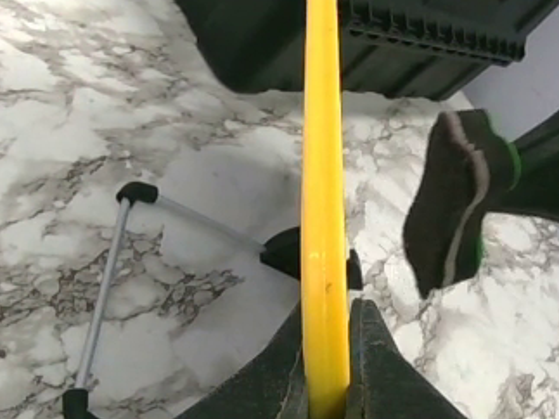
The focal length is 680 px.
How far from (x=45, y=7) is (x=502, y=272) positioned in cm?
46.0

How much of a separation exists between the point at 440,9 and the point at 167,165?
0.936 feet

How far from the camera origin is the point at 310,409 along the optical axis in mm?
86

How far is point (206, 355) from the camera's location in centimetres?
36.8

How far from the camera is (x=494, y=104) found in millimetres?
887

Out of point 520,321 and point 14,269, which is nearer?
point 14,269

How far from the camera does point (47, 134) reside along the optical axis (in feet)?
1.29

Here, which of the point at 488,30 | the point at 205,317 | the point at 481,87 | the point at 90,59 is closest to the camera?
the point at 205,317

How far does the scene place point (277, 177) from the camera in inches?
19.95

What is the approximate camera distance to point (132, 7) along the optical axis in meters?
0.52

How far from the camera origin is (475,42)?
2.147ft

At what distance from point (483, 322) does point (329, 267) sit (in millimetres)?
506

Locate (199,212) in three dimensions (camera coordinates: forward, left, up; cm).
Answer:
(43.2, 4.8, -0.2)

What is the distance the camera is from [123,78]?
1.520ft

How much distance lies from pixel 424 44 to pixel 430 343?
0.26 meters

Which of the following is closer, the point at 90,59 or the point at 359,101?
the point at 90,59

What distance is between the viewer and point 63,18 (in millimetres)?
461

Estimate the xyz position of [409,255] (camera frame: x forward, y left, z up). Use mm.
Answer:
(272, -53, -19)

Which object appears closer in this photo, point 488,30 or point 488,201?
point 488,201

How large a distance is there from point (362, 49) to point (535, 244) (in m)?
0.34

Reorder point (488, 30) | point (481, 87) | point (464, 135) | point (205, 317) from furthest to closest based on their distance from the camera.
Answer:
point (481, 87) > point (488, 30) > point (205, 317) > point (464, 135)

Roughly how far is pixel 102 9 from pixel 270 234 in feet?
0.65

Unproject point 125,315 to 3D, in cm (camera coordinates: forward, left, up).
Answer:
(35.3, 7.7, -5.4)
